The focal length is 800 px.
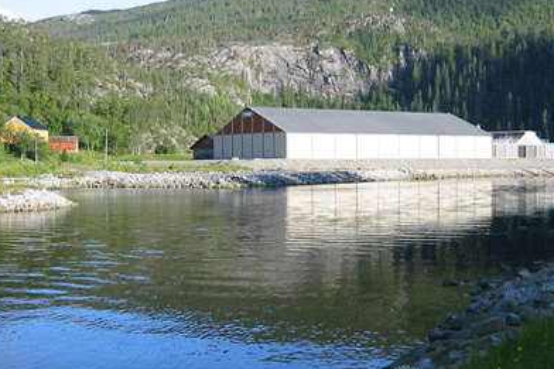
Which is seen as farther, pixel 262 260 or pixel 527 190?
pixel 527 190

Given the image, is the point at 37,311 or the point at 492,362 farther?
the point at 37,311

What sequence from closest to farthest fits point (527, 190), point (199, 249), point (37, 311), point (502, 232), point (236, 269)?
point (37, 311), point (236, 269), point (199, 249), point (502, 232), point (527, 190)

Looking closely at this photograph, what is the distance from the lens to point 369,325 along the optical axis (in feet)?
49.9

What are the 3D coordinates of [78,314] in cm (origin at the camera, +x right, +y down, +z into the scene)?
(-415, 272, 1656)

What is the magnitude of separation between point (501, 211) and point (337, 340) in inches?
1186

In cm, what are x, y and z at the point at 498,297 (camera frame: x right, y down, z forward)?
(456, 233, 1641)

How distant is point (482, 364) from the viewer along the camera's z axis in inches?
356

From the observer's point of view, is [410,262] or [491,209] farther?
[491,209]

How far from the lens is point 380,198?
173 feet

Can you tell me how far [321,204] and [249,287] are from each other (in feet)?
94.0

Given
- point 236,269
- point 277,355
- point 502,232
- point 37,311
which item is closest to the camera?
point 277,355

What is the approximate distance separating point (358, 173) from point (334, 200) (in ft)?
93.5

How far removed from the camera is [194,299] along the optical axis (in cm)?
1808

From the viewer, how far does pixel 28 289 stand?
19.4 meters

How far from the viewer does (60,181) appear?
65309 mm

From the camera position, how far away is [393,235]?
1216 inches

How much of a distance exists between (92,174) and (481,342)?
62.8 m

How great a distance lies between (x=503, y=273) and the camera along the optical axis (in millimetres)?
21407

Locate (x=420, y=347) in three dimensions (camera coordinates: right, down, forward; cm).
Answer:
(226, 256, 1251)

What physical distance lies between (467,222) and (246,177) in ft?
122

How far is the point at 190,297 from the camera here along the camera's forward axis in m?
18.3

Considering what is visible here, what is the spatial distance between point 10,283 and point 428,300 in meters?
10.5
